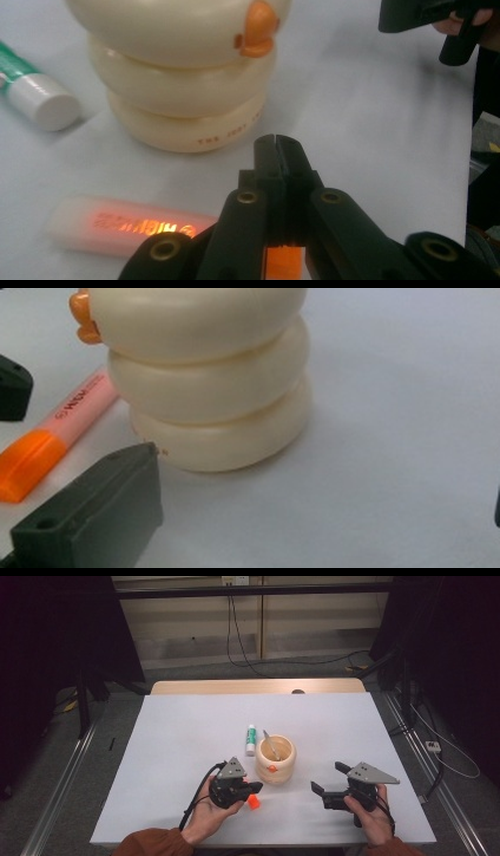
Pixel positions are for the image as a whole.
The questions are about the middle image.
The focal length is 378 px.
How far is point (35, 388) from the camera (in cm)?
27.5
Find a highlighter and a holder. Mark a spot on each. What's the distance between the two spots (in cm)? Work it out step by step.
Highlighter: at (49, 439), depth: about 20.8 cm
Holder: at (208, 356), depth: about 14.9 cm
Difference across the image: about 10.8 cm
Depth difference = 20.8 - 14.9 = 5.9 cm
Distance = sqrt(difference across the image^2 + depth difference^2) = sqrt(10.8^2 + 5.9^2) = 12.3 cm
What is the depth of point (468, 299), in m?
0.339
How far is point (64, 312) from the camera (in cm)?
38.8
